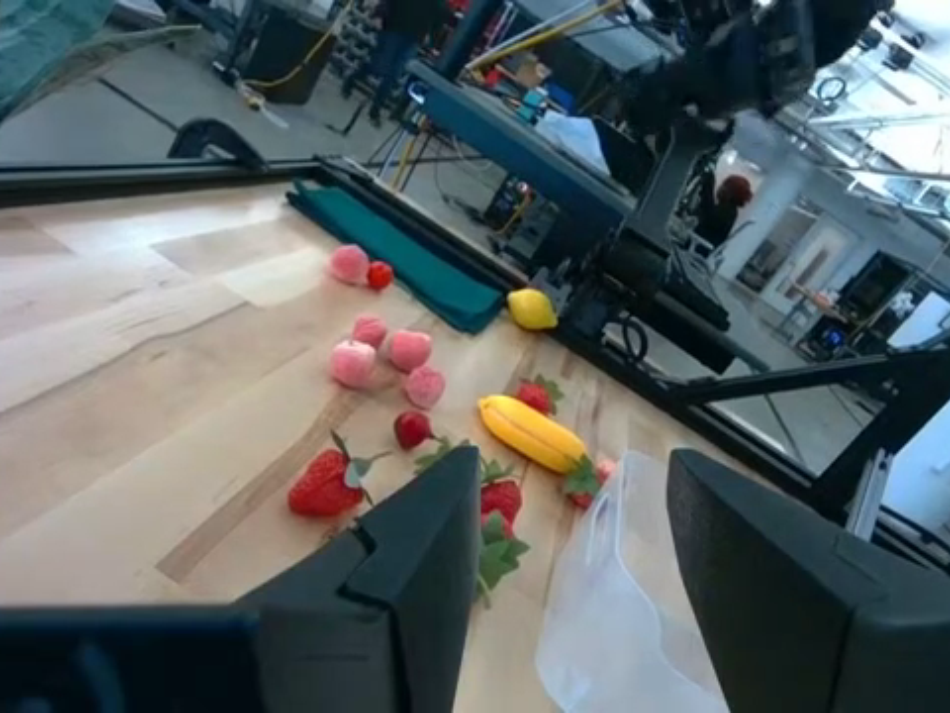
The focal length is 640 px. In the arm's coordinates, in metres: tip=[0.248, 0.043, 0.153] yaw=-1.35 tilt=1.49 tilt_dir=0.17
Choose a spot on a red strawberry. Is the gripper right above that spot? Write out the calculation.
Red strawberry: pixel (414, 432)
Going straight down, the gripper lands: below the picture
Gap right in the picture ≈ 0.006 m
Gap up in the picture ≈ 0.214 m
Picture right, in the arm's axes = (cos(yaw), sin(yaw)) = (cos(-1.35), sin(-1.35)) = (0.219, -0.976)
Picture up, in the arm's axes = (-sin(yaw), cos(yaw)) = (0.976, 0.219)
Move = gap right * picture right + gap up * picture up = 0.006 * (0.219, -0.976) + 0.214 * (0.976, 0.219) = (0.210, 0.041) m
Goal = tip + move = (0.248, 0.043) + (0.210, 0.041) = (0.458, 0.084) m
Length of the move = sqrt(0.210^2 + 0.041^2) = 0.214 m
Lined up (within 0.02 m)? 0.214 >= 0.02, so no
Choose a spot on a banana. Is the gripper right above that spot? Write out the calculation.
Banana: pixel (533, 434)
Going straight down, the gripper lands: below the picture
Gap right in the picture ≈ 0.081 m
Gap up in the picture ≈ 0.270 m
Picture right, in the arm's axes = (cos(yaw), sin(yaw)) = (cos(-1.35), sin(-1.35)) = (0.219, -0.976)
Picture up, in the arm's axes = (-sin(yaw), cos(yaw)) = (0.976, 0.219)
Move = gap right * picture right + gap up * picture up = 0.081 * (0.219, -0.976) + 0.270 * (0.976, 0.219) = (0.281, -0.020) m
Goal = tip + move = (0.248, 0.043) + (0.281, -0.020) = (0.529, 0.023) m
Length of the move = sqrt(0.281^2 + (-0.020)^2) = 0.282 m
Lined up (within 0.02 m)? 0.282 >= 0.02, so no
